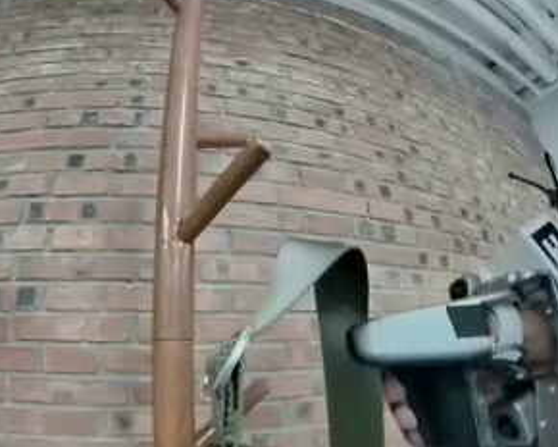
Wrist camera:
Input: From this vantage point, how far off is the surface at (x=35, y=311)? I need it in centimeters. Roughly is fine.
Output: 40
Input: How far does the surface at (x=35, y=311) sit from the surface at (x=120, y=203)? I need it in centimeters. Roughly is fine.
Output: 27
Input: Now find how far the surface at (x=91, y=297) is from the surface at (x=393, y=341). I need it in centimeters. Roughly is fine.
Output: 51
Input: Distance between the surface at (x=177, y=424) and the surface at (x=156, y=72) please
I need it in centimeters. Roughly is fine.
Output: 81
